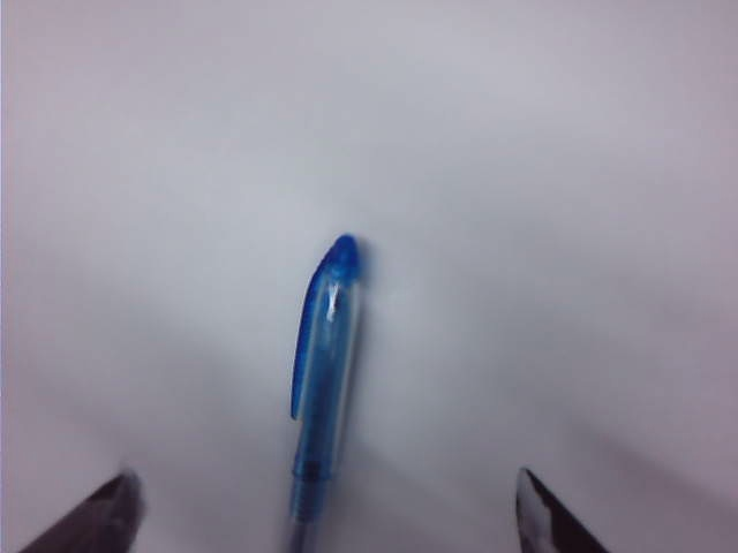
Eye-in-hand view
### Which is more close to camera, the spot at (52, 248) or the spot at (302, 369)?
spot at (302, 369)

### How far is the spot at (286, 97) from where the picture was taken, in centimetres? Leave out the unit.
16.5

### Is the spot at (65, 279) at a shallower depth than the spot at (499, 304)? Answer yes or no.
no

